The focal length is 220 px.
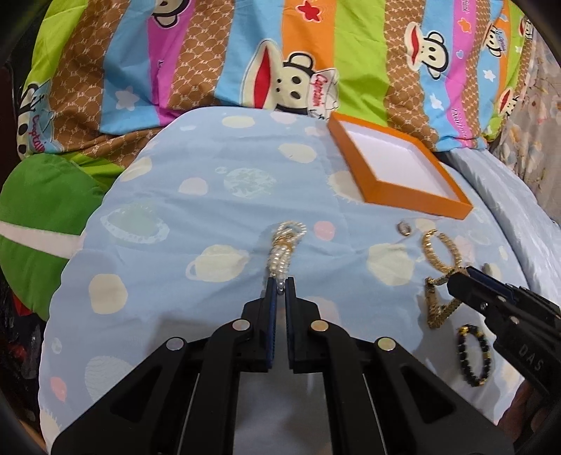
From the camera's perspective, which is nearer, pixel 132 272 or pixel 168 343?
pixel 168 343

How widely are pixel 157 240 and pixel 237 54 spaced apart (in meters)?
0.420

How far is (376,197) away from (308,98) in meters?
0.307

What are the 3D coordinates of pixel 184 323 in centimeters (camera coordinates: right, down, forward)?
(-5.9, 6.0, 11.5)

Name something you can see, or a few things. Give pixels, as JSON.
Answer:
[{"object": "gold bangle", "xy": [432, 254]}, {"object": "black bead bracelet", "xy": [474, 354]}, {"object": "pearl bracelet", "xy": [282, 251]}]

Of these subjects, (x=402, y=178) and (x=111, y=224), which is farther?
(x=402, y=178)

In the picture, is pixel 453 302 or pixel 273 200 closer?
pixel 453 302

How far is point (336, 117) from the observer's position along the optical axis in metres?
0.336

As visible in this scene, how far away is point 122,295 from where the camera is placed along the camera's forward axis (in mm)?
114

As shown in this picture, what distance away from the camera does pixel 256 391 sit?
98 millimetres

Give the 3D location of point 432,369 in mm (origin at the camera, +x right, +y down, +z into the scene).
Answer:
(122, 113, 111)

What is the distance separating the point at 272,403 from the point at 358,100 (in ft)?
1.821

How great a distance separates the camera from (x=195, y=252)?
14.9 cm

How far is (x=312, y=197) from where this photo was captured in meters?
0.212

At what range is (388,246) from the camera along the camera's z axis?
0.186 m

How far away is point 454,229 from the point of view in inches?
9.04

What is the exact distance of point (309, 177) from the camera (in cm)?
23.2

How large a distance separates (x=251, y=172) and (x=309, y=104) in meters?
0.286
